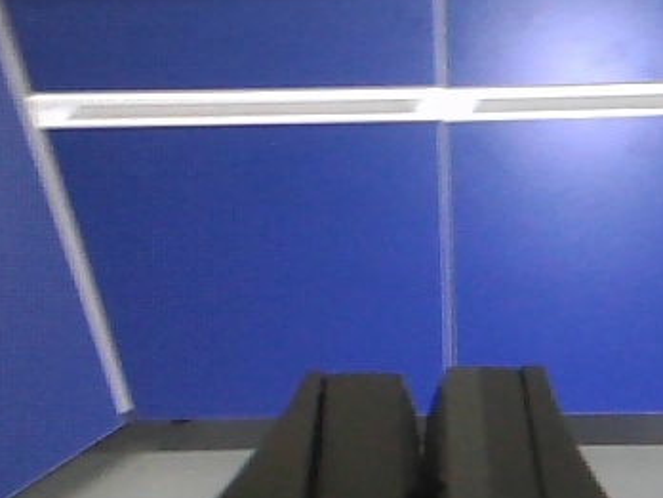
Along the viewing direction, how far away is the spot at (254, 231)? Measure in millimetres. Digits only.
971
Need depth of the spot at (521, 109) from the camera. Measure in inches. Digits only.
33.7
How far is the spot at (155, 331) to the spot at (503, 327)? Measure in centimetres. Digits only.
38.5
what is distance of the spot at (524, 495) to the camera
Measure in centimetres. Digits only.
9.1
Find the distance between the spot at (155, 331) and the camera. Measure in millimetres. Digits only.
1069
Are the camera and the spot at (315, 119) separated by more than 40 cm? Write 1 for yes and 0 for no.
1
